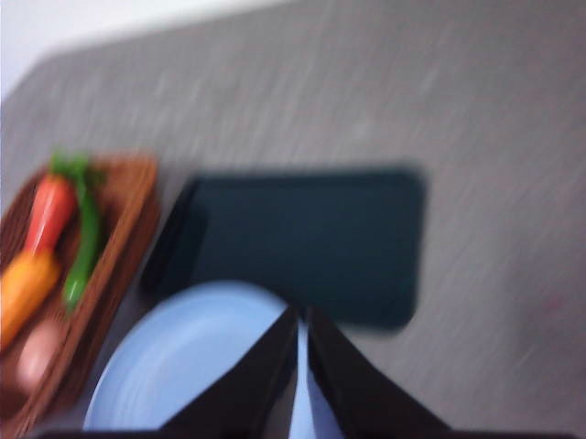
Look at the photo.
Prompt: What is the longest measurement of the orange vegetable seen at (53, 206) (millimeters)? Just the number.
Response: 84

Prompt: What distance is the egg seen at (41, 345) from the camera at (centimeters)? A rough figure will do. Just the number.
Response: 38

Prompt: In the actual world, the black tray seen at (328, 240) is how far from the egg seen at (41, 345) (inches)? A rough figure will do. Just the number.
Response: 11

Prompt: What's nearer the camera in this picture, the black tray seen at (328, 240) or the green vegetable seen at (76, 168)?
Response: black tray

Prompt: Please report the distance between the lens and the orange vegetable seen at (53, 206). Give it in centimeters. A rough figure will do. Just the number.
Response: 46

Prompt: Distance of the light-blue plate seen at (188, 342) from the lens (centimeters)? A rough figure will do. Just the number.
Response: 37

